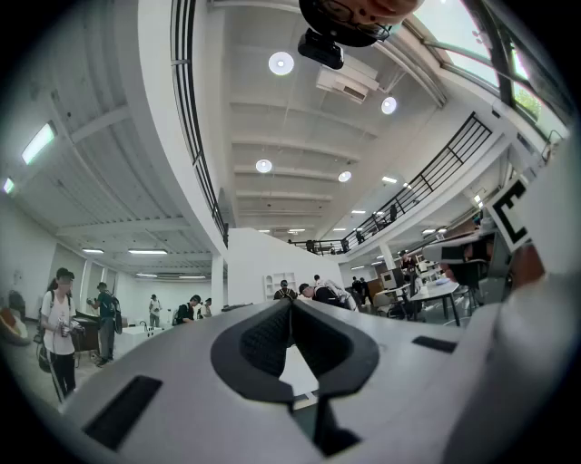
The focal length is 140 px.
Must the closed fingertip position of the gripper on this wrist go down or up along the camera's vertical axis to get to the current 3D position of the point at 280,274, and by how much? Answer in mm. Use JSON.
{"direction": "down", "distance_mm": 1407}

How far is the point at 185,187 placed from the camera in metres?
1.479

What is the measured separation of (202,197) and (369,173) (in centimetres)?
707.3

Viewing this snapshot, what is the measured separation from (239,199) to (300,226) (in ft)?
17.334

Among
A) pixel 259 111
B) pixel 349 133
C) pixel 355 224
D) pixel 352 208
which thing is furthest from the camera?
pixel 355 224

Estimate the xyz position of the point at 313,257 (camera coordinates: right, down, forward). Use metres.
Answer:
(0.936, 1.039, 5.192)

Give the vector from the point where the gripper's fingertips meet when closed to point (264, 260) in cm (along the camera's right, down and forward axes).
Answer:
(-87.0, 97.5, 454.8)

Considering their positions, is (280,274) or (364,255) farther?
(364,255)

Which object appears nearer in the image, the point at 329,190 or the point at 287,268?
the point at 287,268

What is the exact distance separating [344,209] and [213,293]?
26.326ft

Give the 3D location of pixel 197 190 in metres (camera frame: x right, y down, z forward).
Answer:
(-1.481, -0.652, 1.923)

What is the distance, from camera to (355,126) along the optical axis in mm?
4356

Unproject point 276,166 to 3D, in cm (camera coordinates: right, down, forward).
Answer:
(-61.4, -307.7, 611.0)

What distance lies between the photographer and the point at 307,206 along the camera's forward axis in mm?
8903

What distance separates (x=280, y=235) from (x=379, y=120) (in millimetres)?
9268

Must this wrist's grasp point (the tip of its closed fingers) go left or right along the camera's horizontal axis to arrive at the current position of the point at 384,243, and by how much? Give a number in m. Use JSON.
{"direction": "right", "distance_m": 4.067}

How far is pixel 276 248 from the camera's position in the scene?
496.1 cm

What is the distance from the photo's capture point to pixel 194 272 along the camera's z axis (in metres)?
5.237

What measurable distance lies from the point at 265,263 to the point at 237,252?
3.499 feet

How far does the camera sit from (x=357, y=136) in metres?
4.911

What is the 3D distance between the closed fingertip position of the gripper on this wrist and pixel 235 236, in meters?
5.180

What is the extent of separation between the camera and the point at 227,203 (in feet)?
18.513

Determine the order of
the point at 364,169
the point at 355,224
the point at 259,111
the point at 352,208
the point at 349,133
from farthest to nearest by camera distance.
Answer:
the point at 355,224 > the point at 352,208 > the point at 364,169 > the point at 349,133 > the point at 259,111

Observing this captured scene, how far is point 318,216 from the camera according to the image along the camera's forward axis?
1017.2cm

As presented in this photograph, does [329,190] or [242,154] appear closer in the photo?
[242,154]

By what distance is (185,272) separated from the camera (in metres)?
5.073

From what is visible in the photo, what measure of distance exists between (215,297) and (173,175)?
299.9cm
